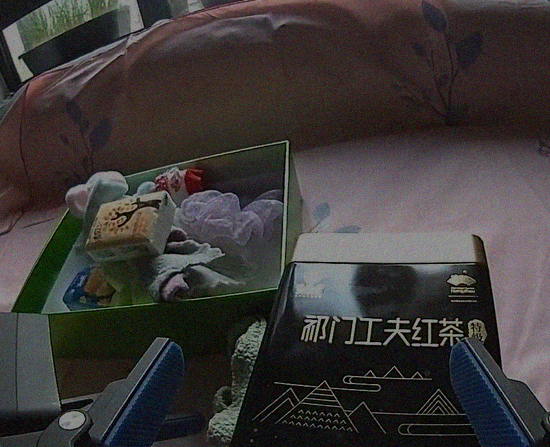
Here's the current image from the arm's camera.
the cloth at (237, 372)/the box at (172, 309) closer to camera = the cloth
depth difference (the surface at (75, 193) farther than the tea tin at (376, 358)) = 17.3 cm
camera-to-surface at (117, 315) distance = 26.3 cm
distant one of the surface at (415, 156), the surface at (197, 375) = the surface at (415, 156)
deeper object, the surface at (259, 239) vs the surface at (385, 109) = the surface at (385, 109)
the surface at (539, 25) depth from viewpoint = 41.7 cm
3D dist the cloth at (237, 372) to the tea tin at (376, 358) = 8.6 cm
